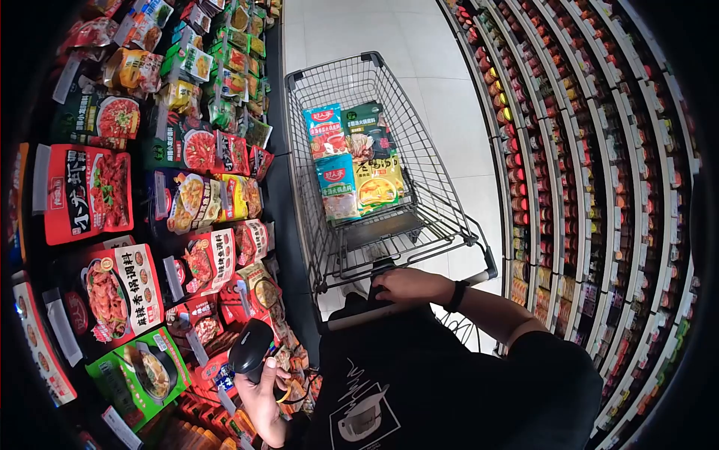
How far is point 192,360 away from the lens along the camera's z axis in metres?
0.467

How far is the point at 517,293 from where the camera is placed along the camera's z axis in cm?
133.7

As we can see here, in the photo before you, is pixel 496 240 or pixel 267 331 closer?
pixel 267 331

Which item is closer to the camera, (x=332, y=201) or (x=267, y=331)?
(x=267, y=331)

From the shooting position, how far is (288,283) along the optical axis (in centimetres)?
143.2

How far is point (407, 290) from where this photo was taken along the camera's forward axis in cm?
46.7

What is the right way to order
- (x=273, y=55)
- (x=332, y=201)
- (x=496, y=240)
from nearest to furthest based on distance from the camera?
(x=332, y=201), (x=273, y=55), (x=496, y=240)

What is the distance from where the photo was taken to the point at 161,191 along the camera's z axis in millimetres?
370

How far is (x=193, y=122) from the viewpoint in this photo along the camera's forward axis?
1.750 feet

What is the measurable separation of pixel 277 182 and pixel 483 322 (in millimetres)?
1267

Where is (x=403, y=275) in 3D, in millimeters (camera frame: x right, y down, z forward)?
(100, 110, 505)

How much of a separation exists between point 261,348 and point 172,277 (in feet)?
0.933

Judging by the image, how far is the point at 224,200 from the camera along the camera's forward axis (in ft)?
2.173

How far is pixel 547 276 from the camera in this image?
3.526 ft

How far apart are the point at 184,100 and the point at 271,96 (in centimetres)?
90.0

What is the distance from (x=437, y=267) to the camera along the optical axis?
1.483 meters

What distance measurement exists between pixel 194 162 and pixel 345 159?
597mm

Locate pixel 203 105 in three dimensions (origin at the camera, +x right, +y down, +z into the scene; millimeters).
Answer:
(-573, -444, 614)

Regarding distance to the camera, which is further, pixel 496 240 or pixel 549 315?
pixel 496 240

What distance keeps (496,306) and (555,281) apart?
105.8cm

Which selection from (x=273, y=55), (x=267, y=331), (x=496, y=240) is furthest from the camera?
(x=496, y=240)

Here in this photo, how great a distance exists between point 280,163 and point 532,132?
1588 millimetres

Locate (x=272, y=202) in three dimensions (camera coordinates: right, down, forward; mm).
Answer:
(-534, -147, 1348)
